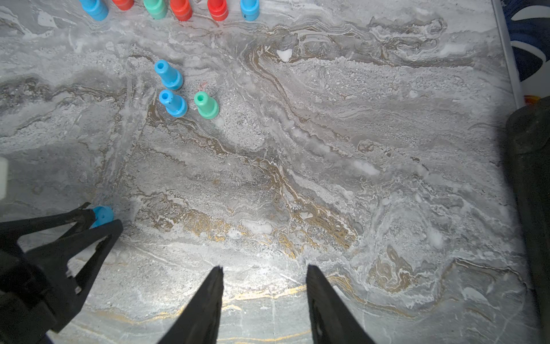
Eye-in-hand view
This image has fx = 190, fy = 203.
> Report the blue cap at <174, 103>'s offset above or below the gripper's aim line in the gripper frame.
Up by 1.9 inches.
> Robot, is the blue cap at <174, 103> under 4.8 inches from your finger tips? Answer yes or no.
No.
